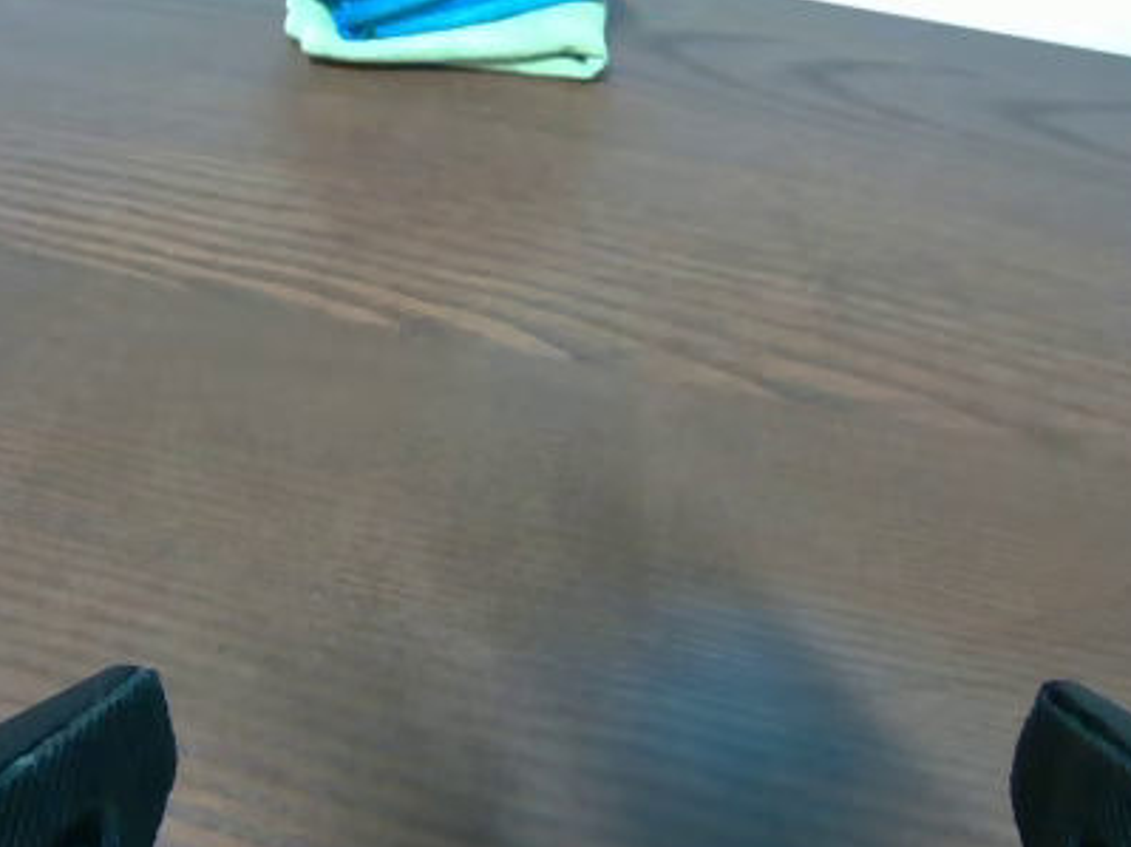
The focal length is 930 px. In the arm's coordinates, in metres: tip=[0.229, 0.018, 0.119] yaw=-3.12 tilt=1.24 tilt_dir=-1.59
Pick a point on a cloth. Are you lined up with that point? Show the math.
Cloth: pixel (545, 41)
Going straight down, the gripper lands: below the picture
Error right in the picture ≈ -0.009 m
Error up in the picture ≈ 0.391 m
Picture right, in the arm's axes = (cos(yaw), sin(yaw)) = (cos(-3.12), sin(-3.12)) = (-1.000, -0.022)
Picture up, in the arm's axes = (-sin(yaw), cos(yaw)) = (0.022, -1.000)
Move = error right × picture right + error up × picture up = -0.009 × (-1.000, -0.022) + 0.391 × (0.022, -1.000) = (0.018, -0.391) m
Goal = tip + move = (0.229, 0.018) + (0.018, -0.391) = (0.247, -0.373) m
Distance to move = √(0.018² + (-0.391)²) = 0.391 m
Lined up (within 0.02 m)? 0.391 ≥ 0.02, so no
